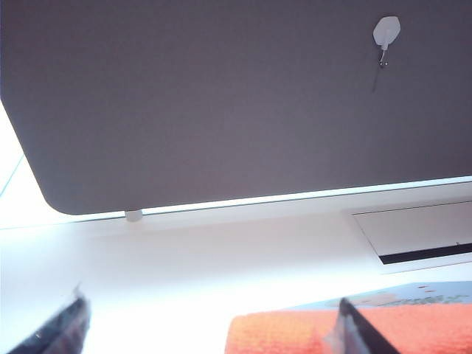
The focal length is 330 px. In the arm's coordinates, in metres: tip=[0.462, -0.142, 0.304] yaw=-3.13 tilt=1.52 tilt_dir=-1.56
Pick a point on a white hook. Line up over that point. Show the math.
White hook: at (386, 32)
Where the gripper would land: below the picture
Offset right in the picture ≈ 0.165 m
Offset up in the picture ≈ 0.341 m
Picture right, in the arm's axes = (cos(yaw), sin(yaw)) = (cos(-3.13), sin(-3.13)) = (-1.000, -0.012)
Picture up, in the arm's axes = (-sin(yaw), cos(yaw)) = (0.012, -1.000)
Move = offset right * picture right + offset up * picture up = 0.165 * (-1.000, -0.012) + 0.341 * (0.012, -1.000) = (-0.161, -0.343) m
New position = tip + move = (0.462, -0.142) + (-0.161, -0.343) = (0.301, -0.485) m
Length of the move = sqrt((-0.161)^2 + (-0.343)^2) = 0.379 m
Already lined up (within 0.02 m)? 0.379 >= 0.02, so no
